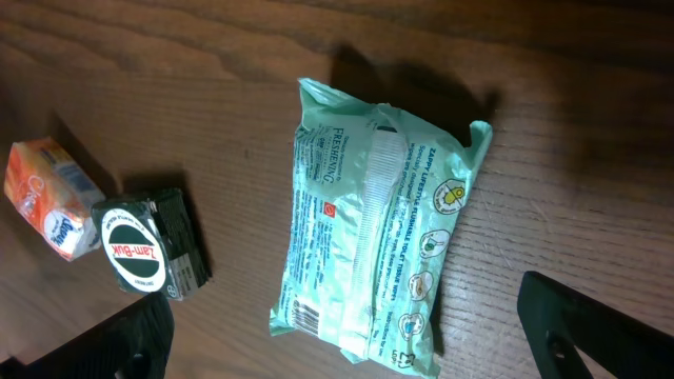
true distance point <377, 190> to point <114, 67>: 183 millimetres.
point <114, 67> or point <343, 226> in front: Point <343, 226>.
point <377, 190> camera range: 116 millimetres.
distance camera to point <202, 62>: 171 millimetres.
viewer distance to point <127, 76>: 197 millimetres.
